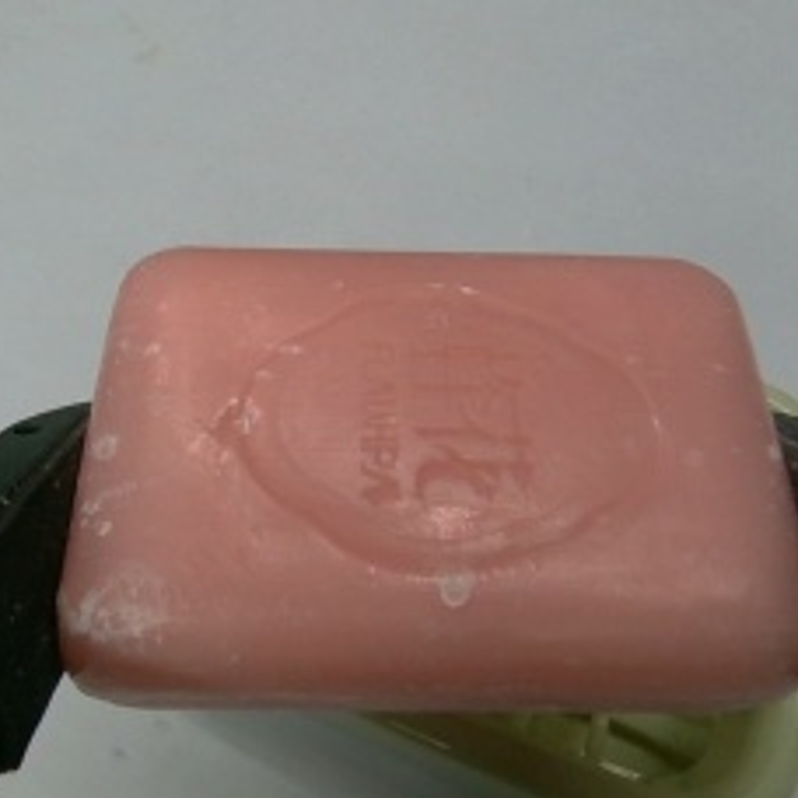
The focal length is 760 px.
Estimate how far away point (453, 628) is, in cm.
6.8
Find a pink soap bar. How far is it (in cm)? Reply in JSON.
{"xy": [432, 498], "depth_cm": 7.3}
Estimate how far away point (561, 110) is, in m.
0.228
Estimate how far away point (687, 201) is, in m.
0.207
